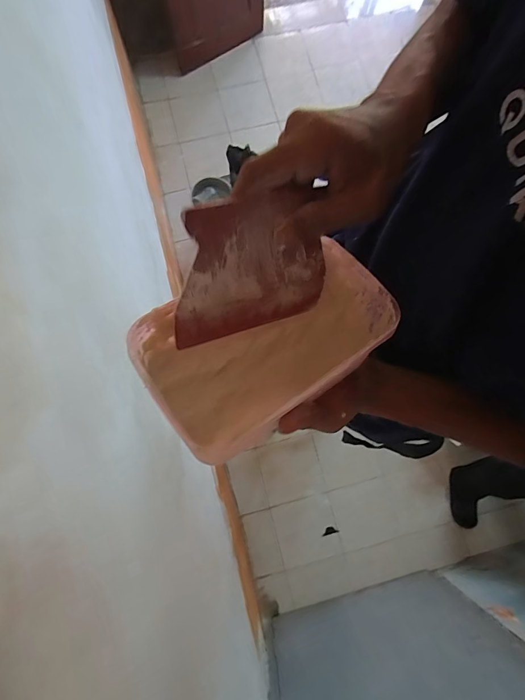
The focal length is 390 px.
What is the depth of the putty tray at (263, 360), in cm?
30.0
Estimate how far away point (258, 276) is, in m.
0.264
